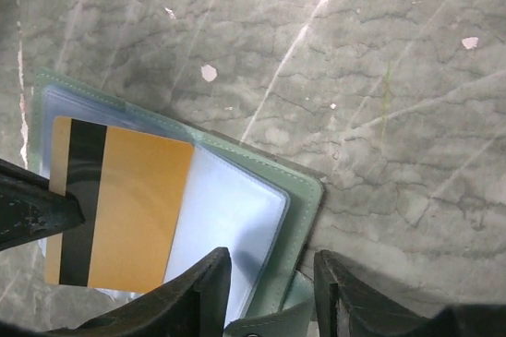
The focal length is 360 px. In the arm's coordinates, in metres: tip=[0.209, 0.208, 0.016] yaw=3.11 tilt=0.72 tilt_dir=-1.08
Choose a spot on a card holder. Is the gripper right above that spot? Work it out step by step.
Card holder: at (285, 296)
Where the gripper would land: (286, 246)
Error right in the picture ~ 0.000 m
Error up in the picture ~ -0.024 m
Picture right, in the arm's axes = (cos(yaw), sin(yaw)) = (cos(3.11), sin(3.11)) = (-1.000, 0.032)
Picture up, in the arm's axes = (-sin(yaw), cos(yaw)) = (-0.032, -1.000)
Move = error right * picture right + error up * picture up = 0.000 * (-1.000, 0.032) + (-0.024) * (-0.032, -1.000) = (0.001, 0.024) m
New position = tip + move = (0.209, 0.208) + (0.001, 0.024) = (0.210, 0.232) m
Length of the move = sqrt(0.001**2 + 0.024**2) = 0.024 m
Lined up (within 0.02 m)? 0.024 >= 0.02, so no
